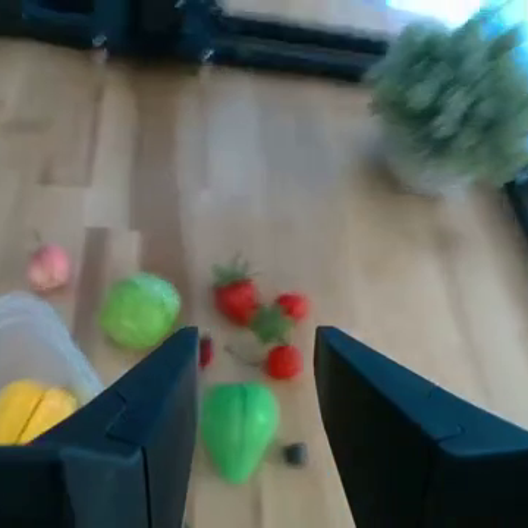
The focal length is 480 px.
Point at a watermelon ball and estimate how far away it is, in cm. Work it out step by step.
Location: (143, 299)
Edges: (129, 349), (151, 274)
Apparent size = √((151 − 129)² + (349 − 274)²) = 78 px
Physical size ≈ 5.4 cm
Distance from the camera = focal length × physical size / apparent size = 480 × 5.4 / 78 = 33.2 cm
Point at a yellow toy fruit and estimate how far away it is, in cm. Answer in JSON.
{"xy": [31, 405], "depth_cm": 26.6}
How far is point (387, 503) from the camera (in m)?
0.071
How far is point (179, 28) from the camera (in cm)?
48.6
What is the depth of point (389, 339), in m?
0.388
